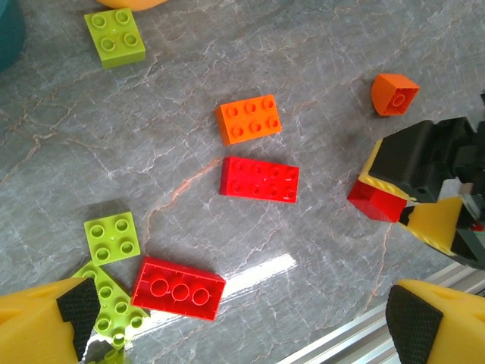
Question: Would pushing the upturned red brick at (178, 287) to the right, as seen from the camera, move it toward the long red brick at (259, 180)?
Answer: Yes

Question: To make the long red brick at (259, 180)'s bounding box enclose the upturned red brick at (178, 287) as well, do you extend it on the left or right side?
Answer: Left

